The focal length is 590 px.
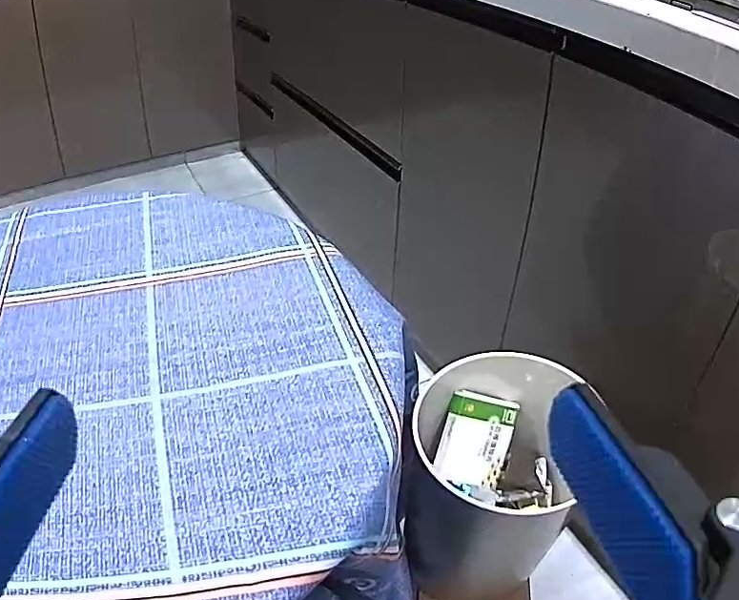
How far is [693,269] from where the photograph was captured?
1.888 feet

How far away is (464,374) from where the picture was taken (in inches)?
23.63

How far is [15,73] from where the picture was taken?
4.758ft

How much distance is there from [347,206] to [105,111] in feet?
3.08

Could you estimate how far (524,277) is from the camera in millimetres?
855

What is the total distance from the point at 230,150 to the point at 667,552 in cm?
206.8

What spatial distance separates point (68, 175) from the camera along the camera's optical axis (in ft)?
5.70

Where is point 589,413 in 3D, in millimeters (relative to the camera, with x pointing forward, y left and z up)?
(103, -41, -22)

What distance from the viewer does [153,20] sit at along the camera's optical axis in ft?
5.19

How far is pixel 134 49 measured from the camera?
1.61 meters

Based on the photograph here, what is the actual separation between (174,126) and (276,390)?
5.416ft

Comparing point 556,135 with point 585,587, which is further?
point 585,587

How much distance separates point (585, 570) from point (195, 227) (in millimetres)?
831

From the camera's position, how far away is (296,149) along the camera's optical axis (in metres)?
1.54

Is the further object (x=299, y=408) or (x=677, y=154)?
(x=677, y=154)

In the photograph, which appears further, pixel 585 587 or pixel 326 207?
pixel 326 207

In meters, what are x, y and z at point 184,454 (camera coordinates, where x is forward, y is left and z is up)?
(0.381, 0.124, -0.109)

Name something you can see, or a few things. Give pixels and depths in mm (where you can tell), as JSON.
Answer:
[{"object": "bin", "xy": [491, 506]}, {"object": "green box", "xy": [475, 430], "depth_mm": 596}]
